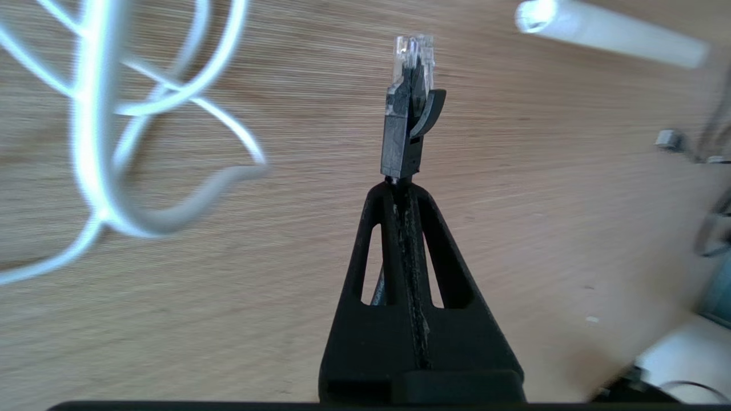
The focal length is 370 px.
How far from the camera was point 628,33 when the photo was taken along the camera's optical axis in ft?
0.58

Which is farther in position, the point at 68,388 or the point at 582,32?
the point at 582,32

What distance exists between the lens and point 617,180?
0.31 meters

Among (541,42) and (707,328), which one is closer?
(541,42)

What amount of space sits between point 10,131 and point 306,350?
139 mm

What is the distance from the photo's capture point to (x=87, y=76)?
0.10 metres

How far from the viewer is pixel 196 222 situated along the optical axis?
13.0 centimetres

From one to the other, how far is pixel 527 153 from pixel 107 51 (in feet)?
0.68

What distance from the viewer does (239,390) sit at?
0.17m

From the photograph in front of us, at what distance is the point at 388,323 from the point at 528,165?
185 mm

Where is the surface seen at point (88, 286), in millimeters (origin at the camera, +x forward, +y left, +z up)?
(119, 91, -24)

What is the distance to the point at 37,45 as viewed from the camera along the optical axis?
0.09 m

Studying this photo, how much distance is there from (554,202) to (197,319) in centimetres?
23.8

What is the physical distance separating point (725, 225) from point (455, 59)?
2.139 feet

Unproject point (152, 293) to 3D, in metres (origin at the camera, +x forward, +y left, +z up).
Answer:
(0.131, 0.077, -0.029)

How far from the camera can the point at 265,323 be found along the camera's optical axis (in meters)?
0.16

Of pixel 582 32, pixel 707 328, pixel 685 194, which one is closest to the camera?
pixel 582 32

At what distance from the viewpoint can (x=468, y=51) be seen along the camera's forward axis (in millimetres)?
168

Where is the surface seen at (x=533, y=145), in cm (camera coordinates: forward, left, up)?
(22.3, -10.2, 4.1)

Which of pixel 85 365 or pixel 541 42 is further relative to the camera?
pixel 541 42

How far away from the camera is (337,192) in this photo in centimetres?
15.6

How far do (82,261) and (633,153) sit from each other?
378mm

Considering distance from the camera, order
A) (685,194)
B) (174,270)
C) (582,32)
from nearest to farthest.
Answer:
(174,270)
(582,32)
(685,194)
